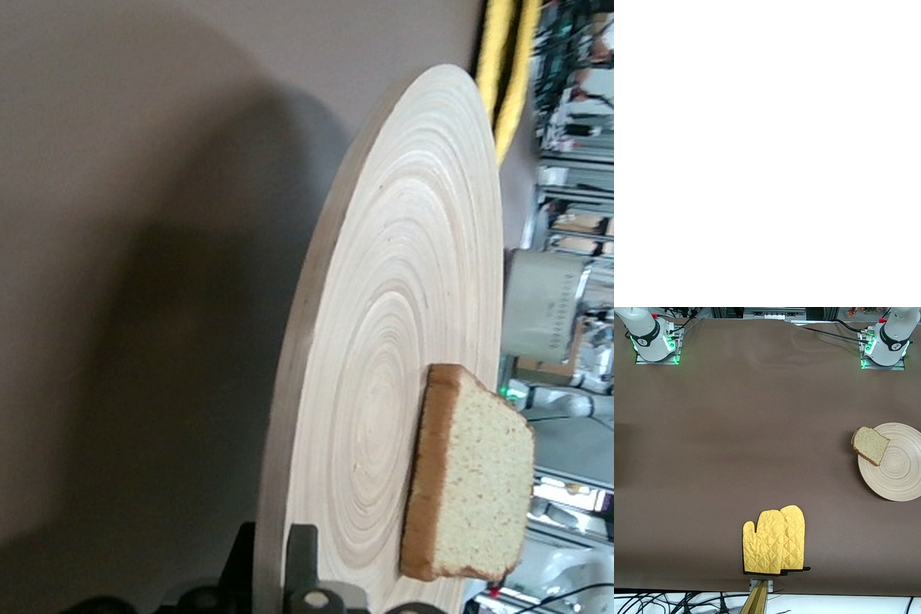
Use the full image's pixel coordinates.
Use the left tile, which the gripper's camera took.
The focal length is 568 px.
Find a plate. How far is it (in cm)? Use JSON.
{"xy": [380, 322], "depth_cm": 22.8}
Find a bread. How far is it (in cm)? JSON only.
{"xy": [475, 475], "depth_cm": 30.6}
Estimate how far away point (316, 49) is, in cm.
23.9
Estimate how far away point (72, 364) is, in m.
0.148
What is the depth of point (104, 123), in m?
0.141
